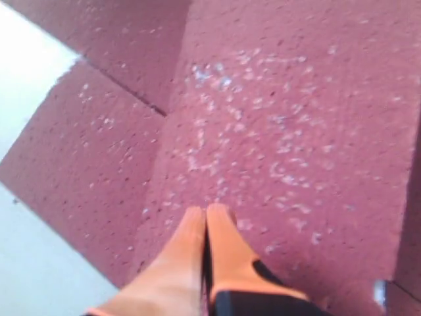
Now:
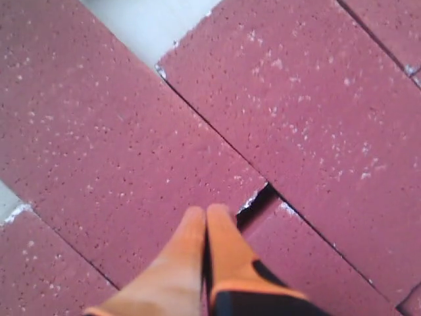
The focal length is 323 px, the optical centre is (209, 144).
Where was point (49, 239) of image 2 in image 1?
[106, 83]
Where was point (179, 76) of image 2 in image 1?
out of view
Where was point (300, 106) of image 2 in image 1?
out of view
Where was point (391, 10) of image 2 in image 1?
out of view
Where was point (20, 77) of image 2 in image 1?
out of view
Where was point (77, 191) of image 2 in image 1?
[125, 39]
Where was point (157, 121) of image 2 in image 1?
out of view
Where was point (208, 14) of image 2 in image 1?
out of view
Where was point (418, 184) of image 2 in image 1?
out of view
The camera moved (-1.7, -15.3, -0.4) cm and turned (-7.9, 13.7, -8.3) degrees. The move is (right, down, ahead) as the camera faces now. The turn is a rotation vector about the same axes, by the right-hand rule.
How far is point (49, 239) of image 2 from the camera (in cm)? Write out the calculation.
Same point in image 1: (106, 83)
Lens distortion: small
With the camera's turn undone = (106, 83) rotated by (7.9, -13.7, 8.3) degrees = (21, 2)
Shift in y = 2 - 239 = -237 px
Pixels from centre = 2 - 144 = -142 px
Depth = (focal length * move down - pixels from centre * move ahead) / shift = (323 * (-15.3) - (-142) * (-0.4)) / (-237) = (-4941.9 - 56.8) / (-237) = -4998.7 / (-237) = 21.1 cm
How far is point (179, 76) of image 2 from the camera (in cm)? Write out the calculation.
Same point in image 1: out of view, so can't triangulate
Estimated depth ≈ 21.5 cm
